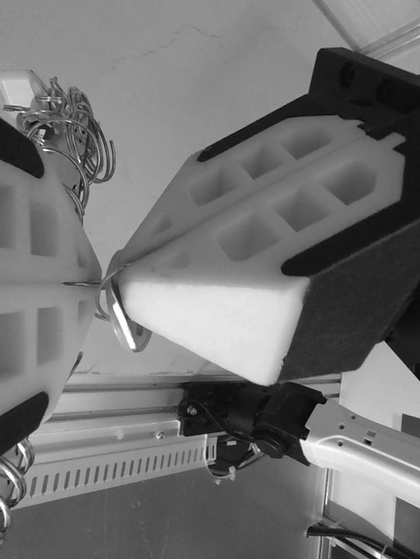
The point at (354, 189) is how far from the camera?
Roughly 71mm
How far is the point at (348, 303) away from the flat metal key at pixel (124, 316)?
Roughly 47mm
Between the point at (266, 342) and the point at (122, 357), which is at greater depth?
The point at (122, 357)
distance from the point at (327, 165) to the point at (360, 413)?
Roughly 729mm
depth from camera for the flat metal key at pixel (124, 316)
Roughly 77mm
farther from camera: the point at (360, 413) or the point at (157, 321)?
The point at (360, 413)
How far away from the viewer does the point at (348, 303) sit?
Roughly 66mm
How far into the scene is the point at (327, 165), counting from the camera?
Roughly 73mm
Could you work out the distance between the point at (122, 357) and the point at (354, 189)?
Roughly 374mm
